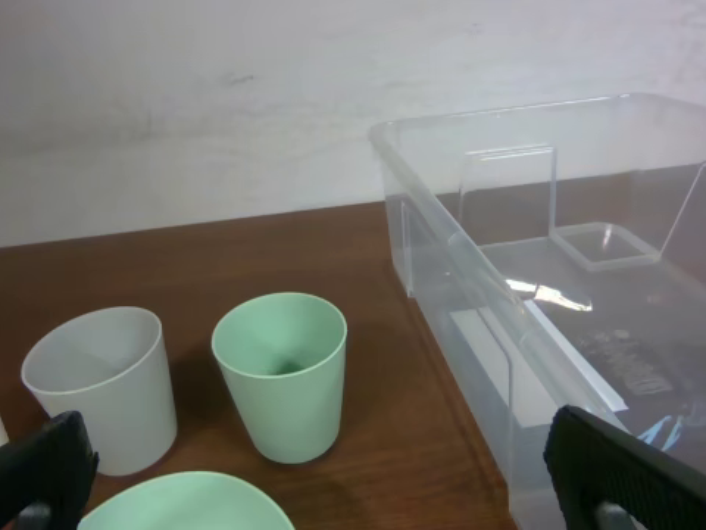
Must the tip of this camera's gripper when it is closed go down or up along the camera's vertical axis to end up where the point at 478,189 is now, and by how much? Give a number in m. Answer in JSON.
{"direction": "up", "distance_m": 0.103}

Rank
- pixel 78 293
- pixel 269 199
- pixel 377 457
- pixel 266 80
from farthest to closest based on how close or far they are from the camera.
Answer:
pixel 269 199
pixel 266 80
pixel 78 293
pixel 377 457

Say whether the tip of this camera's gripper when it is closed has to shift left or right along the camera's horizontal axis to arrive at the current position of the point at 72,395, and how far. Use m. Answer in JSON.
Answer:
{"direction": "left", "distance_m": 0.137}

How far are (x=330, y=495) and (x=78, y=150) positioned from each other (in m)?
0.504

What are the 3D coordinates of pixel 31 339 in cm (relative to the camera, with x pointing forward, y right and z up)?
(41.8, -29.5, -6.8)

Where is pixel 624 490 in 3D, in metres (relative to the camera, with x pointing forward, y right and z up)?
(0.075, 0.042, -0.035)

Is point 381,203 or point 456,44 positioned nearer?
point 456,44

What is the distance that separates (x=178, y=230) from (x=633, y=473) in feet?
1.964

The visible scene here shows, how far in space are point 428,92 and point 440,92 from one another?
1.5 cm

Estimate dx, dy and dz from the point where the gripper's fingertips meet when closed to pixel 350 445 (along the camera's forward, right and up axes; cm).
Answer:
(20.7, 0.5, -8.0)

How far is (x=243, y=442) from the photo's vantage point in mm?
306

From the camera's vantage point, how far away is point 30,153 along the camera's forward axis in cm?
54.9

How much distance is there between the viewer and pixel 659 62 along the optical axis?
0.611 meters

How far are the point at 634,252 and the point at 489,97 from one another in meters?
0.263

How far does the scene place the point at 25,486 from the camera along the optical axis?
2.82 inches

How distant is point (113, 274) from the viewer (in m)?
0.513

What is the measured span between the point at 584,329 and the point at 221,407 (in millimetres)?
281

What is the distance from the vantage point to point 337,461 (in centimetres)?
29.1

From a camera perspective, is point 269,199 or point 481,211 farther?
point 269,199

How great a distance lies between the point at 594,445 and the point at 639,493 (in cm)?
1.1

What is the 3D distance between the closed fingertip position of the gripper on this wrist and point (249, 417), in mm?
186

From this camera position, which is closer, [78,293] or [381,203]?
[78,293]

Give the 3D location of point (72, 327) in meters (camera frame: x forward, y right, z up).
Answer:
(0.287, -0.175, -0.039)

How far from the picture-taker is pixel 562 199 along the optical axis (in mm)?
460

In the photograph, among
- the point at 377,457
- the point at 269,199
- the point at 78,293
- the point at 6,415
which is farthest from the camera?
the point at 269,199

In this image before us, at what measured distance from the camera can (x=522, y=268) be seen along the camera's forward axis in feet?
1.447

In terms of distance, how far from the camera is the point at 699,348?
13.96 inches
